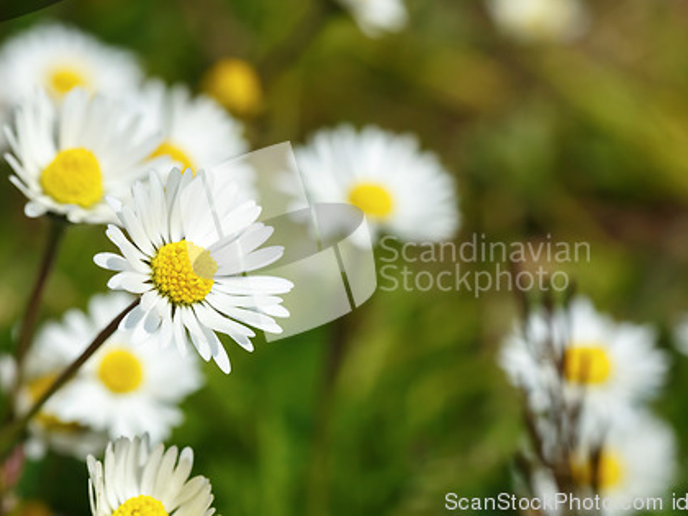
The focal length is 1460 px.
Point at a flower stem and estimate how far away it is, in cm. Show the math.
Position in the image: (36, 294)
Edge pixels: (13, 392), (59, 217)
Apparent span = sqrt((59 - 13)**2 + (392 - 217)**2) = 181 px
True span ~ 2.3 cm
Distance = focal length * true span / apparent span = 1460 * 2.3 / 181 = 18.6 cm
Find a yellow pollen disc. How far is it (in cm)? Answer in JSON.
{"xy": [184, 272], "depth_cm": 16.9}
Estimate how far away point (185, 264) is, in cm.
16.9
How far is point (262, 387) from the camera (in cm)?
27.6
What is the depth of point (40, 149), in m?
0.19
